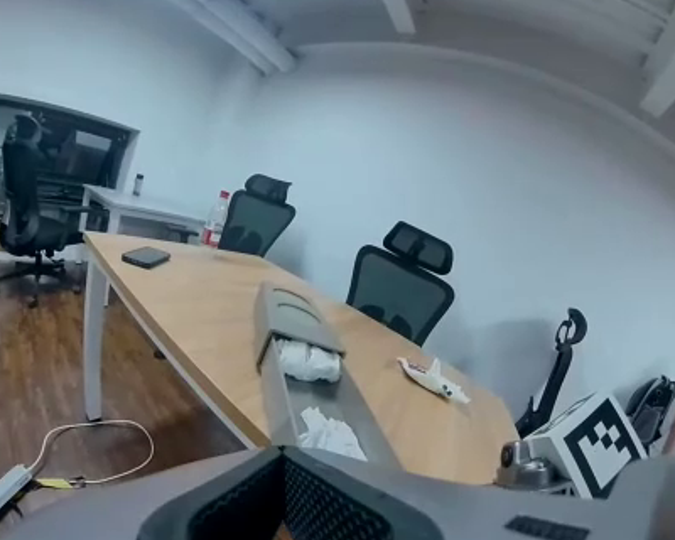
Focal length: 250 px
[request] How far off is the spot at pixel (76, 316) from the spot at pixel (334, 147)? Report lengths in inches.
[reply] 87.7 in.
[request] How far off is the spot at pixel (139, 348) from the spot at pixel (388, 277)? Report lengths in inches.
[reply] 57.0 in.
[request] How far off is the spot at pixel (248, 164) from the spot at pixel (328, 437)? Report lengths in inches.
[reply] 99.9 in.
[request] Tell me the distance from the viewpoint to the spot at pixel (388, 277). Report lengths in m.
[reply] 1.280 m.
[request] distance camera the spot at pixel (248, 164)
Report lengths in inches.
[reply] 91.2 in.
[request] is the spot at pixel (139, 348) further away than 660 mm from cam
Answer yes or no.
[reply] Yes.
